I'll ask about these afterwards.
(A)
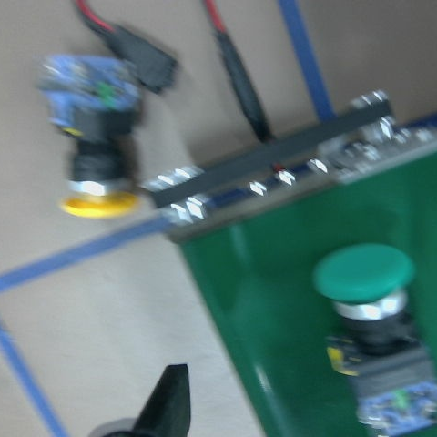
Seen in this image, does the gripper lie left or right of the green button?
left
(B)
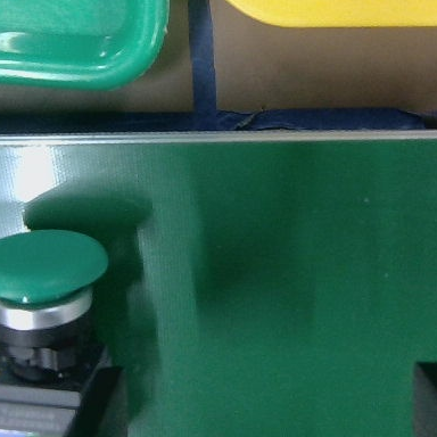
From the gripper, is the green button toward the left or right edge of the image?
left
